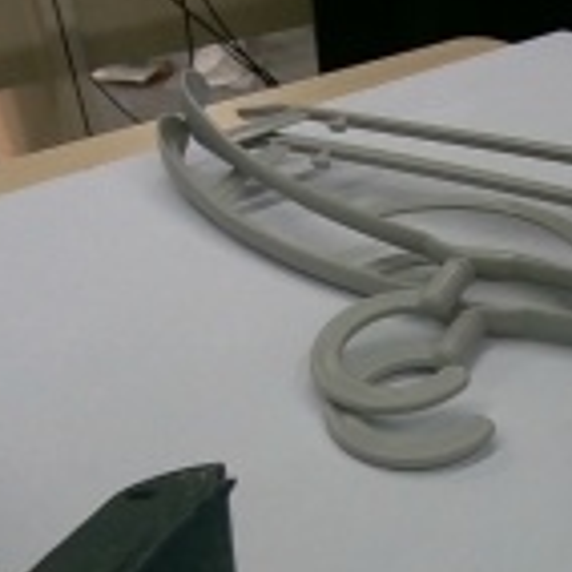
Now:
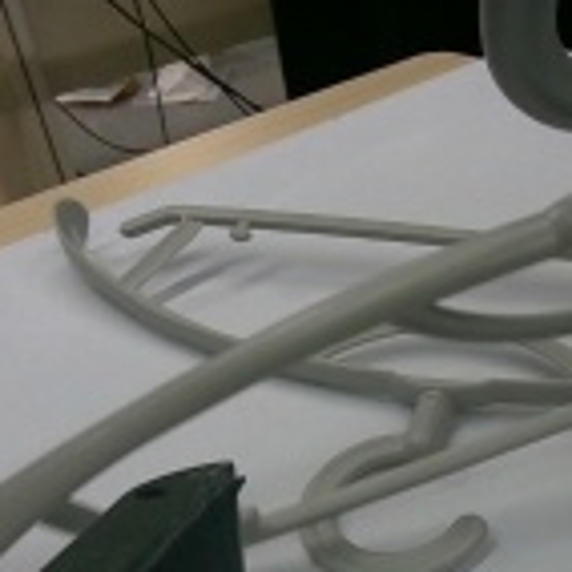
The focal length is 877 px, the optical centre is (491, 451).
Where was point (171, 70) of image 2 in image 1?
[206, 54]
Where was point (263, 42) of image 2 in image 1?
[299, 31]
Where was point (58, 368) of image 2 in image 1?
[95, 292]
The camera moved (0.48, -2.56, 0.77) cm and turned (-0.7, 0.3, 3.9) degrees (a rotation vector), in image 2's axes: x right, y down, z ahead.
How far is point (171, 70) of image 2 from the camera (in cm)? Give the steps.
Match in image 1: (206, 54)
Lens distortion: small
Without the rotation = (206, 54) rotated by (0.7, -0.3, -3.9) degrees = (172, 61)
Shift in y = 61 - 70 = -9 px, too small to triangulate
Estimated depth: about 168.3 cm
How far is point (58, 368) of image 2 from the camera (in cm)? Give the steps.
Match in image 1: (95, 292)
Lens distortion: small
Without the rotation = (95, 292) rotated by (0.7, -0.3, -3.9) degrees = (78, 308)
Shift in y = 308 - 368 = -60 px
Pixels from centre = 308 - 451 = -143 px
Depth = (focal length * move down - pixels from centre * move ahead) / shift = (877 * (-2.56) - (-143) * 0.77) / (-60) = (-2245.12 - (-110.11)) / (-60) = -2135.01 / (-60) = 35.6 cm
